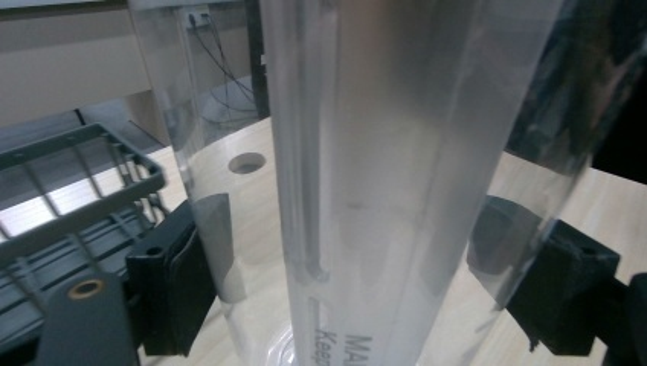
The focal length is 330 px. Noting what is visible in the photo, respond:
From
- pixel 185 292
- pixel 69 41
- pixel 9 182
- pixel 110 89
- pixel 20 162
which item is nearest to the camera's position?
pixel 185 292

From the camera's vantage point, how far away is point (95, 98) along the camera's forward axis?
1.285 metres

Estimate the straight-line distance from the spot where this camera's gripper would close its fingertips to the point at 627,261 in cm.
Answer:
28.5

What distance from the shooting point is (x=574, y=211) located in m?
0.313

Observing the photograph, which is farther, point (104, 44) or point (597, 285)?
point (104, 44)

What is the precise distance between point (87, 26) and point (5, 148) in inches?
38.05

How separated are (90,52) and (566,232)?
5.094 feet

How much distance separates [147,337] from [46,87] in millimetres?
1503

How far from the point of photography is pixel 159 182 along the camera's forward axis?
174mm

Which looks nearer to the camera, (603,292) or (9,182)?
(603,292)

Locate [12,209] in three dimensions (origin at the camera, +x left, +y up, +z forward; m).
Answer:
(0.294, -0.025, 0.311)

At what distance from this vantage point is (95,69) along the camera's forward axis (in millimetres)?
1248

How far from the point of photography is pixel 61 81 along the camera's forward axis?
3.916ft

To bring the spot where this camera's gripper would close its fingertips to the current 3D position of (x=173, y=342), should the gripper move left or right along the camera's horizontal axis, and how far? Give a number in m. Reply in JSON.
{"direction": "left", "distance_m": 0.041}

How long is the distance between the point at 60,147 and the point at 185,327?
202 mm

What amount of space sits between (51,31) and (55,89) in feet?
0.639

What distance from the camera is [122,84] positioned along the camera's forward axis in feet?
4.371

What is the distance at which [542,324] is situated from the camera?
7.3cm

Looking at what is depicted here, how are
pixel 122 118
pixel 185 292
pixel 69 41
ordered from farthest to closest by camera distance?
pixel 122 118 → pixel 69 41 → pixel 185 292

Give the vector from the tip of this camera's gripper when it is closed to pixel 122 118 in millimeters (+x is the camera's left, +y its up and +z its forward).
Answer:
(1052, 346, 1596)

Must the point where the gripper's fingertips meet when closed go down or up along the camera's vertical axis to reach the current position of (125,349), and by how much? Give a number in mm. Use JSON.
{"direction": "down", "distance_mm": 17}

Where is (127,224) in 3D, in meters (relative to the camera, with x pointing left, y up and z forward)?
(0.154, -0.033, 0.259)

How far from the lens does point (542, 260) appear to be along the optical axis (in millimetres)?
72

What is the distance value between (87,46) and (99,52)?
0.135ft

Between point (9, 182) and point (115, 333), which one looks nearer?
point (115, 333)

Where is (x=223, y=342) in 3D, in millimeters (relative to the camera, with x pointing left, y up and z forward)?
(63, -101, 209)

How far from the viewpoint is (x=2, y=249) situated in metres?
0.133
